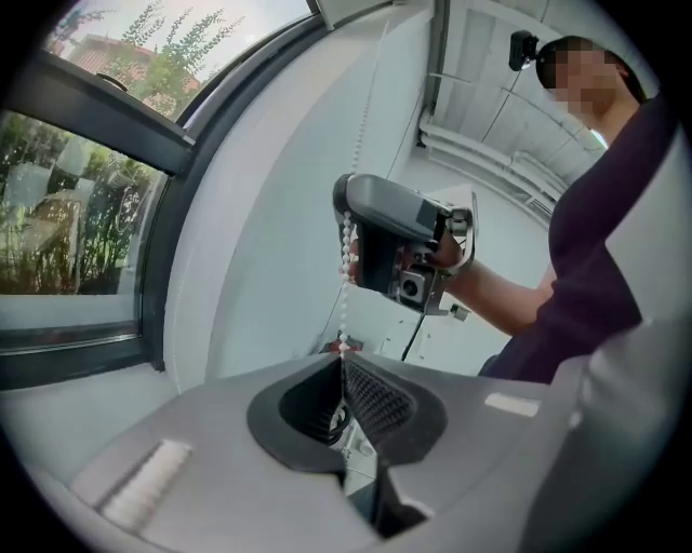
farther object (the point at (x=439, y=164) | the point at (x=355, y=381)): point at (x=439, y=164)
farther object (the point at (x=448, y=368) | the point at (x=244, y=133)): point at (x=448, y=368)
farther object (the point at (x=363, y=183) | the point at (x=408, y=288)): point at (x=408, y=288)
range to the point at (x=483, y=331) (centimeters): 140.6
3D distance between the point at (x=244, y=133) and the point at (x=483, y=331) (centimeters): 230.5
